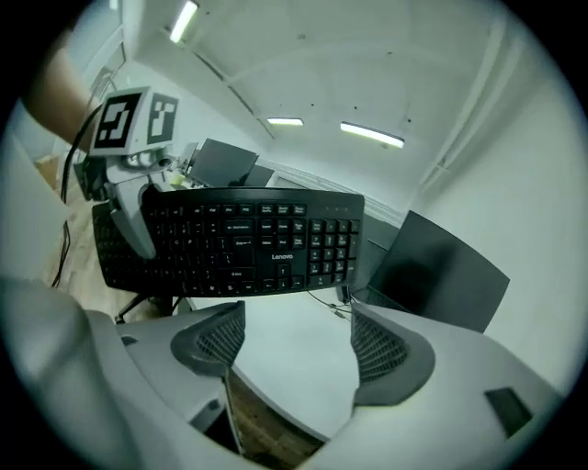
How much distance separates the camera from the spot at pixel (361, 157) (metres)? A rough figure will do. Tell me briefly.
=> The spot at pixel (361, 157) sits 3.0 m from the camera.
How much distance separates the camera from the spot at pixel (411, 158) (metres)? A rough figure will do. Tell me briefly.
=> The spot at pixel (411, 158) sits 2.4 m from the camera.
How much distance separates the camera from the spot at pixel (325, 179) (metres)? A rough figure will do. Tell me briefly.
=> The spot at pixel (325, 179) sits 3.5 m from the camera.
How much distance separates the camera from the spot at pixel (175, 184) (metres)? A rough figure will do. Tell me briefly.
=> The spot at pixel (175, 184) sits 0.8 m from the camera.
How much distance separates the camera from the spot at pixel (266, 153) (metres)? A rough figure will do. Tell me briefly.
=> The spot at pixel (266, 153) sits 4.5 m from the camera.
